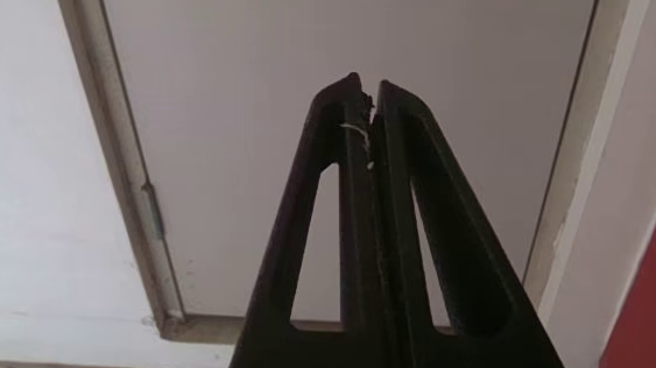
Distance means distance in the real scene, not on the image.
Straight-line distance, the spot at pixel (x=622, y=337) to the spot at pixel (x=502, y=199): 244 mm.
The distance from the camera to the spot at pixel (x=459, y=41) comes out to 750 mm.
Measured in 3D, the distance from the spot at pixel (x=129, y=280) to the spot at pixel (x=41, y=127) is 276 mm.
